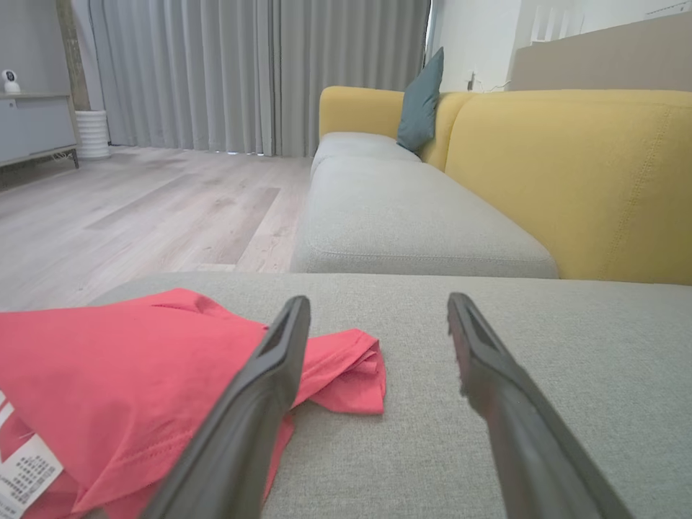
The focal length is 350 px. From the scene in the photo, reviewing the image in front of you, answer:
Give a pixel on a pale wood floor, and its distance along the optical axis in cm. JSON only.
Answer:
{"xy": [131, 209], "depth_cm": 190.6}

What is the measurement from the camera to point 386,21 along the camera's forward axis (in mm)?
3328

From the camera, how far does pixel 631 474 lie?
22.0cm

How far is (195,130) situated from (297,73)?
1.16 m

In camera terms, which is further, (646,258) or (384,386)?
(646,258)

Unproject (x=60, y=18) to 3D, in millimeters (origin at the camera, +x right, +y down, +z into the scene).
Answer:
(-2078, -1761, 2678)

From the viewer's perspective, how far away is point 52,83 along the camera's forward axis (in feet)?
9.47

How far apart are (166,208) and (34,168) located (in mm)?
1486

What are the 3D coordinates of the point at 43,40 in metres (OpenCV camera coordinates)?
(-2.276, -1.655, 2.768)

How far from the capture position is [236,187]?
2.41m

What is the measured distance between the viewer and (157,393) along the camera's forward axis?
0.651 ft

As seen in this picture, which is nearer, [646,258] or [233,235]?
[646,258]

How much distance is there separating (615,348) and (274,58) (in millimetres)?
3800

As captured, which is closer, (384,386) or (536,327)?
(384,386)

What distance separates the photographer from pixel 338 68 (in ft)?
11.41

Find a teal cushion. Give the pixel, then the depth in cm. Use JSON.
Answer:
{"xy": [420, 101], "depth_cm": 185.2}

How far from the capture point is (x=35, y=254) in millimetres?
1366

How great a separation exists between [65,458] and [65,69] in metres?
3.84

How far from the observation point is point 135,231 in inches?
63.55
